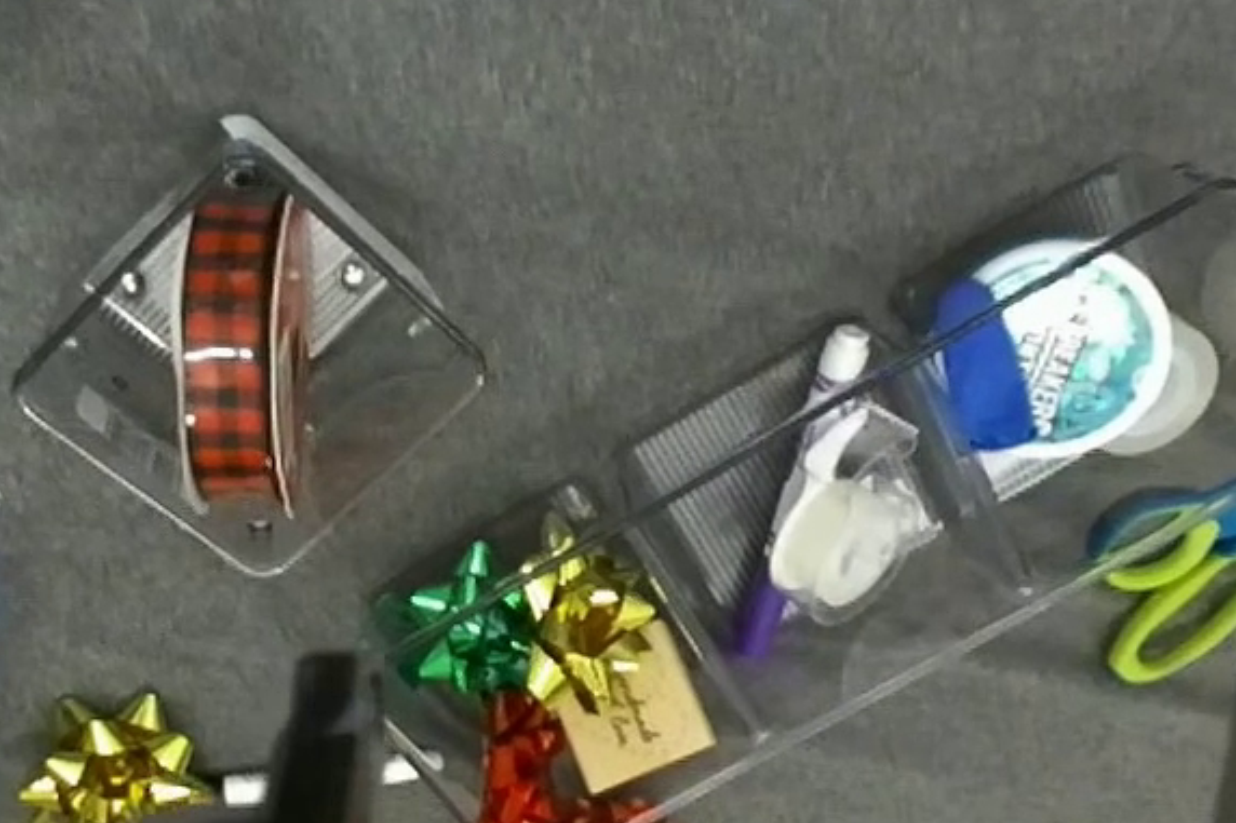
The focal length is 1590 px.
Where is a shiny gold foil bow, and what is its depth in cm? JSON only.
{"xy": [115, 778], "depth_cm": 60.4}
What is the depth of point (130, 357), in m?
0.519
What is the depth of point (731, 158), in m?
0.522
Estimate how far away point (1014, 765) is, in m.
0.701
